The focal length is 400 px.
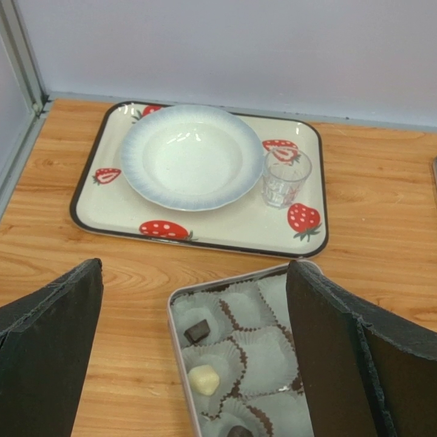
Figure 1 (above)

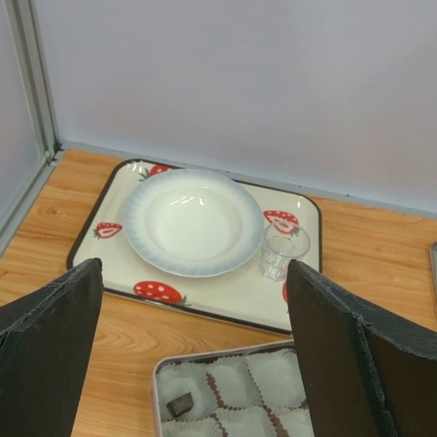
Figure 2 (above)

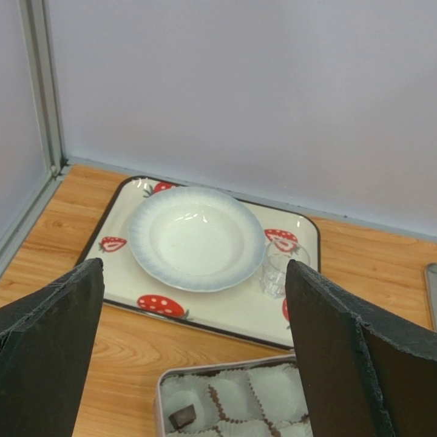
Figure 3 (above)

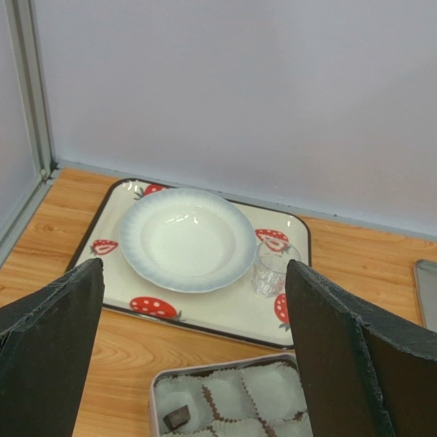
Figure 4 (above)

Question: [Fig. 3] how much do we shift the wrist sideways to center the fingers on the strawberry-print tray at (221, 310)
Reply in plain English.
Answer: Best guess: 35 millimeters to the right.

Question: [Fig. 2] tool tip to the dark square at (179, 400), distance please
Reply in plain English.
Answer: roughly 328 millimeters

